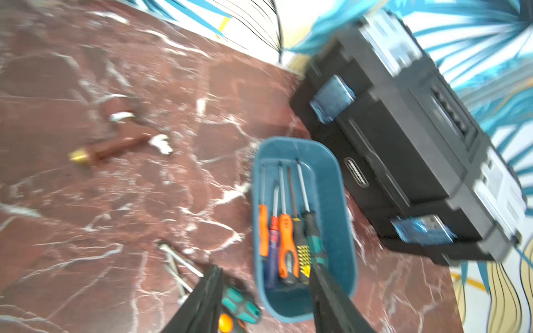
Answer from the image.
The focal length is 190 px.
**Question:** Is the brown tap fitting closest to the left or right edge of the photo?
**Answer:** left

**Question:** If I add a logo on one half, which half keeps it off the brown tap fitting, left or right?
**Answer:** right

